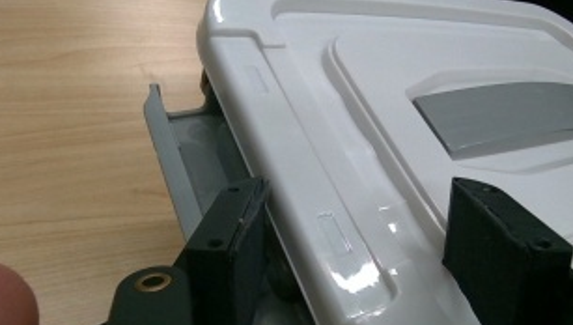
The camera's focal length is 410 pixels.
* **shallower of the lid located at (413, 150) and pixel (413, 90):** the lid located at (413, 150)
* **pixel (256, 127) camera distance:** 4.4 inches
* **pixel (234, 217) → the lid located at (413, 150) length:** 3.3 inches
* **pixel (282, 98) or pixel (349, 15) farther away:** pixel (349, 15)
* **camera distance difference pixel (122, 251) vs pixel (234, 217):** 5.1 inches
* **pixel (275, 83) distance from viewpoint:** 5.3 inches
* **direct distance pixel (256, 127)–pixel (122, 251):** 5.4 inches
